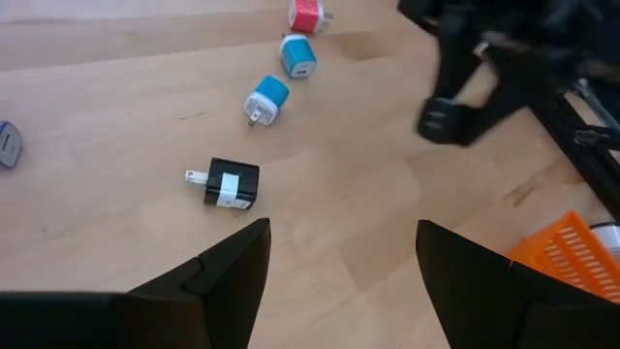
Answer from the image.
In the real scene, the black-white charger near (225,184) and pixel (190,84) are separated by 12 centimeters, point to point.
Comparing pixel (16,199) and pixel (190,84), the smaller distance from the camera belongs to pixel (16,199).
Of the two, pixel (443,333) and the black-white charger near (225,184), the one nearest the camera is the black-white charger near (225,184).
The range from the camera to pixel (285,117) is 33 centimeters.
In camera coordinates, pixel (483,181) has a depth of 40 centimeters.
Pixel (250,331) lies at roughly 9 centimeters from the camera.
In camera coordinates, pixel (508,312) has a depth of 6 centimeters.
